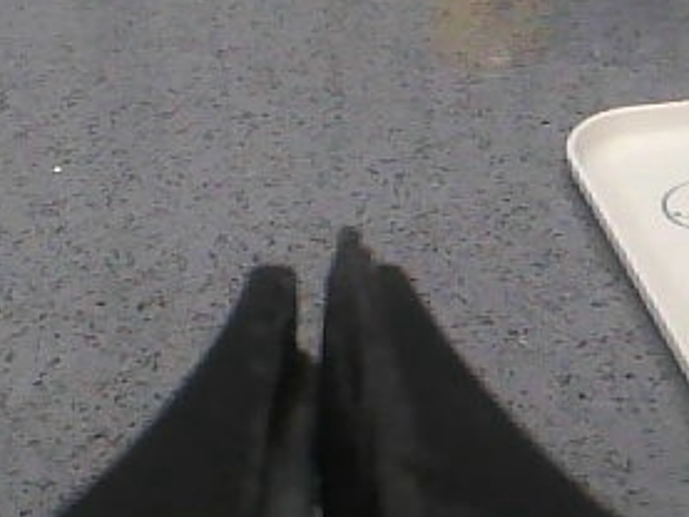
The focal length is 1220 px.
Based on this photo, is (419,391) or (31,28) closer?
(419,391)

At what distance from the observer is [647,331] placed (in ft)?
1.300

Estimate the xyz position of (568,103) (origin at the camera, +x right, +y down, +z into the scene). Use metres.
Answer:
(0.095, -0.066, 0.515)

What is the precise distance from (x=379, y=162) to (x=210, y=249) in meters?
0.083

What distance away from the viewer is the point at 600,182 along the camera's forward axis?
0.461m

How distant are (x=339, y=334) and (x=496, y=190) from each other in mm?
353

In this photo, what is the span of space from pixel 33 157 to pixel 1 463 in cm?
16.8

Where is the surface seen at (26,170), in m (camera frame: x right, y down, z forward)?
(-0.126, -0.035, 0.483)

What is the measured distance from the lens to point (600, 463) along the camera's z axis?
35.1cm

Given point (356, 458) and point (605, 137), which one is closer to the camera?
point (356, 458)

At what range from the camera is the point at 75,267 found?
0.431 metres

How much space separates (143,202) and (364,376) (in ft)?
1.228

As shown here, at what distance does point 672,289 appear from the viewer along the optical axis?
40.9 centimetres

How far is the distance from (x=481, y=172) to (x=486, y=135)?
0.098 ft

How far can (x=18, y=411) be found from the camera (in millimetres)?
374

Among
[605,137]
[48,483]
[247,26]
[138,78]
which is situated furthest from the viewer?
[247,26]

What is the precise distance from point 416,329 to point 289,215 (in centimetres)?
34.9

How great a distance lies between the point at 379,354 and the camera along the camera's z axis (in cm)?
10.0

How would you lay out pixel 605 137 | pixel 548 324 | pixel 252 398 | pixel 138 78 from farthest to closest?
pixel 138 78 > pixel 605 137 > pixel 548 324 > pixel 252 398

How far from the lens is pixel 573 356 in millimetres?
386

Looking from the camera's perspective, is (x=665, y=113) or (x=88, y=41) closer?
(x=665, y=113)

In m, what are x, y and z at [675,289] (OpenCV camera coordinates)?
(0.109, 0.010, 0.409)

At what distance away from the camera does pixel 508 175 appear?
1.548 ft
